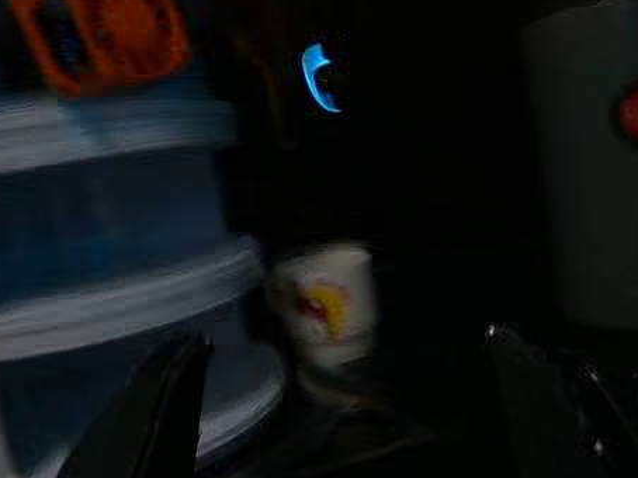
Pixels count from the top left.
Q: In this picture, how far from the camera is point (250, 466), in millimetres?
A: The depth is 363 mm.
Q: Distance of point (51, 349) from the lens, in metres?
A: Around 0.351 m.
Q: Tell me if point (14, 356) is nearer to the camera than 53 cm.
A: yes
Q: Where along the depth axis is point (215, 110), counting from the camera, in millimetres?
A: Roughly 398 mm from the viewpoint.
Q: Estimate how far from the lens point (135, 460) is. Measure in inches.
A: Depth: 2.8 in.
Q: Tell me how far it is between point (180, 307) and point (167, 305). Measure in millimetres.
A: Looks like 10 mm.
